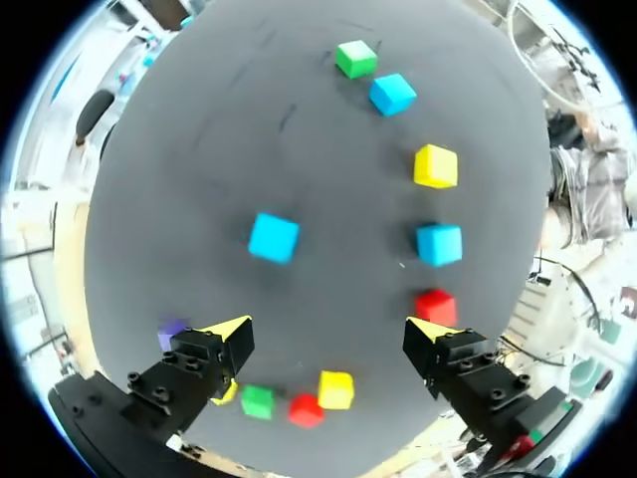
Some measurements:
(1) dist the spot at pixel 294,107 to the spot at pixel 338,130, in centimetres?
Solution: 5.2 centimeters.
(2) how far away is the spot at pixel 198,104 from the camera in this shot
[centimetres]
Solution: 16.5 centimeters.
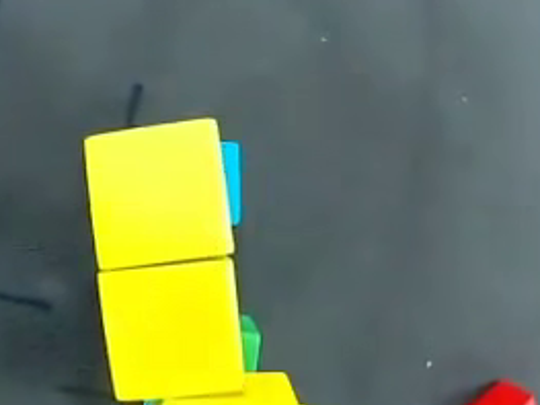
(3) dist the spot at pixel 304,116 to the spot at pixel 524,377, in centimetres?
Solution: 18.9 centimeters.
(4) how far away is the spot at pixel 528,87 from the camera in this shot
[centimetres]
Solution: 21.5 centimeters.
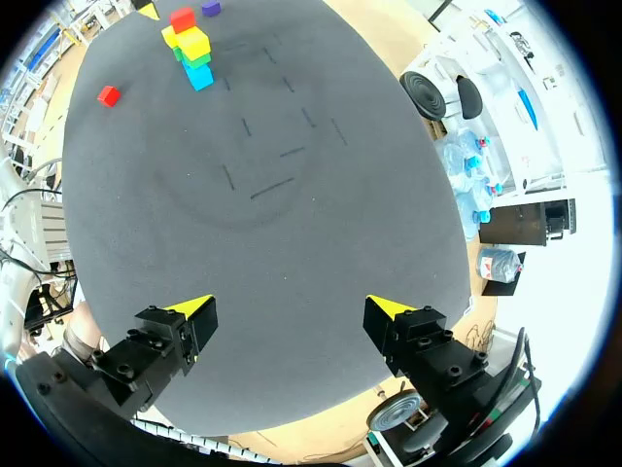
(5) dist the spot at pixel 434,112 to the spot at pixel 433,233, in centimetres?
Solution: 88.8 centimeters.
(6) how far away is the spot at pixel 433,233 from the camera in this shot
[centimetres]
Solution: 28.0 centimeters.
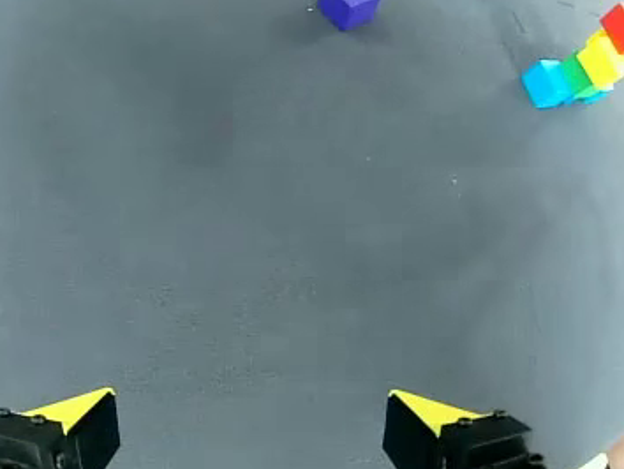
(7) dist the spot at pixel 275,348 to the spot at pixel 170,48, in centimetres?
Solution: 21.4 centimeters.
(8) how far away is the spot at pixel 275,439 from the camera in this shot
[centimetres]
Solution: 20.0 centimeters.
